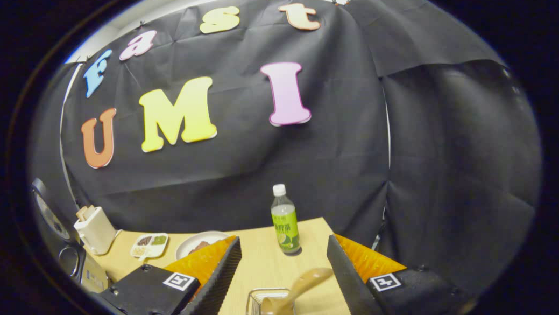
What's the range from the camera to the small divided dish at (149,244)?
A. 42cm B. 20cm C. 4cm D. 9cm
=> A.
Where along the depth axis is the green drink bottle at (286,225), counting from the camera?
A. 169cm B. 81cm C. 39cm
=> C.
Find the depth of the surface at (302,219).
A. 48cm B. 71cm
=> B.
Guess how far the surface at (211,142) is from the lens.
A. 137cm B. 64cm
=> B.
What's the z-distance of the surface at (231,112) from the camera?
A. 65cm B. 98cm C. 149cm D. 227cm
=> A.
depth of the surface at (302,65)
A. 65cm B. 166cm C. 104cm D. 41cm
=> A.
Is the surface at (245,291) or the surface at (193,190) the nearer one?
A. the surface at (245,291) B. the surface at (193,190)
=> A.
